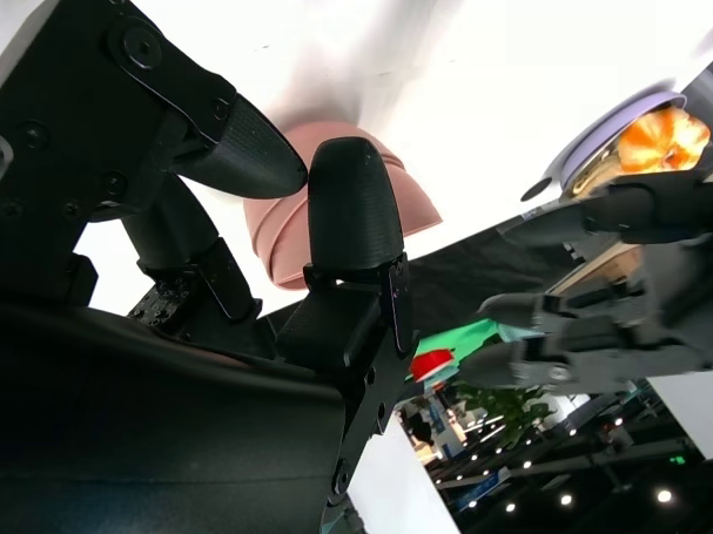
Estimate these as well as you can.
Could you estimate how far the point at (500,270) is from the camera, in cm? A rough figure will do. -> It's about 97 centimetres away.
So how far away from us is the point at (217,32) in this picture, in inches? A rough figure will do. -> 9 inches, roughly.
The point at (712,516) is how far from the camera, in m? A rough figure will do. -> 3.77 metres from the camera.
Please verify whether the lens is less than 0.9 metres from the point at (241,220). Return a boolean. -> true
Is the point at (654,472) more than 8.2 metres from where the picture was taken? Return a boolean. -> false
